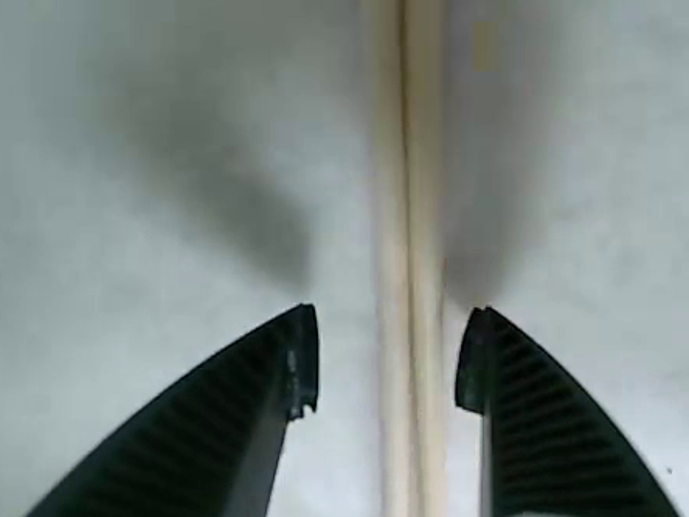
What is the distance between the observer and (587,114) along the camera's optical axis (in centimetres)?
11.3

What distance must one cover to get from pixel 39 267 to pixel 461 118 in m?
0.081

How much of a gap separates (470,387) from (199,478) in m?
0.048

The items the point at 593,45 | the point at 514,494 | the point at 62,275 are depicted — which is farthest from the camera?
the point at 62,275

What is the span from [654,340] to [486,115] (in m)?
0.056

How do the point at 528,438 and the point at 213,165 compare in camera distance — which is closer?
the point at 528,438

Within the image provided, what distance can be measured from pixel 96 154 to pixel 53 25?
21 millimetres

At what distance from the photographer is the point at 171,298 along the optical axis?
134 millimetres

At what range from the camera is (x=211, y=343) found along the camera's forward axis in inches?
5.44

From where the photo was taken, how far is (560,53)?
109 mm

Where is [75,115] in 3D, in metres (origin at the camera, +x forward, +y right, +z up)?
(0.117, -0.045, 0.024)

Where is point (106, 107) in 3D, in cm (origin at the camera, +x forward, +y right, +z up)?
(11.6, -3.9, 2.5)

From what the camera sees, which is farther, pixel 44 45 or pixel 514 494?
pixel 44 45

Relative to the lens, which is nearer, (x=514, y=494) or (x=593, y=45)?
(x=514, y=494)

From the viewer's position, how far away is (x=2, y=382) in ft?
0.477

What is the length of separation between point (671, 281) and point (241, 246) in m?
0.079

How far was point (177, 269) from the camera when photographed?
131 mm

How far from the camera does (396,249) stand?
126 mm

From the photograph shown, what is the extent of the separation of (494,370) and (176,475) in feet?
0.164

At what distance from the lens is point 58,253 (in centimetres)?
13.0

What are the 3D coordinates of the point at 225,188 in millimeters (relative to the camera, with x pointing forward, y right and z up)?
(122, -21, 12)

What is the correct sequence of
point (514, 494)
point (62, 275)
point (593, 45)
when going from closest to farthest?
1. point (514, 494)
2. point (593, 45)
3. point (62, 275)

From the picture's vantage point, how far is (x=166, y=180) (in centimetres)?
12.2
